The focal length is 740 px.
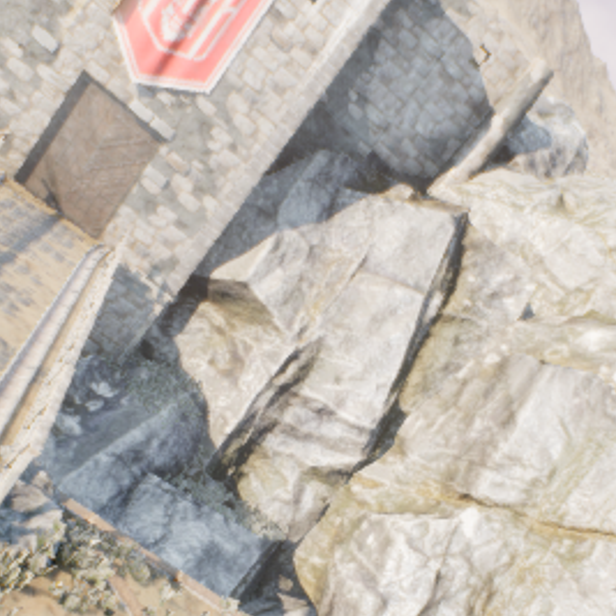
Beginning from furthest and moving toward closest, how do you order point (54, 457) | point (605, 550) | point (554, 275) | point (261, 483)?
point (554, 275) → point (261, 483) → point (54, 457) → point (605, 550)

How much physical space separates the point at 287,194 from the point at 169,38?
20.7 feet

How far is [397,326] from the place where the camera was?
85.3 ft

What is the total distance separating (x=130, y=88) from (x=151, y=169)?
2347mm

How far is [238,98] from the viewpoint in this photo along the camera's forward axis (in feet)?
82.5

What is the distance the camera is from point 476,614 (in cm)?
1935

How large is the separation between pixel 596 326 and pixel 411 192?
8280 millimetres

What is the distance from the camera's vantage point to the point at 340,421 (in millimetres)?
24746

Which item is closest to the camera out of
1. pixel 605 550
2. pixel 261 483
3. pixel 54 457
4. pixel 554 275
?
pixel 605 550

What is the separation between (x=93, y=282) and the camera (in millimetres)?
20363

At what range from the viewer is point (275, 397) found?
25114mm

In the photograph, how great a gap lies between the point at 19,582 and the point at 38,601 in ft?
1.02

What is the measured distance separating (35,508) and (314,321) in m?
18.0

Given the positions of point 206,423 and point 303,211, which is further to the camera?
point 303,211

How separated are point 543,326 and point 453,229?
15.5ft

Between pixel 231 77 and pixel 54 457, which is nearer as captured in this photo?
pixel 54 457

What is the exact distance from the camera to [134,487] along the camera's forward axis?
2253 centimetres

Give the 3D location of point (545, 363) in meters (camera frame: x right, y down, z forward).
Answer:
(7.71, 1.91, 23.86)

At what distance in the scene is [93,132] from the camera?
2486 cm

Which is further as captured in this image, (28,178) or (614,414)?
(28,178)

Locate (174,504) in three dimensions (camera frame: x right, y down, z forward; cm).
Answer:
(-418, 619, 2242)

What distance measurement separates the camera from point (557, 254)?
2733cm

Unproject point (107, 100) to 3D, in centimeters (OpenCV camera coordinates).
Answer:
(-616, -610, 2474)
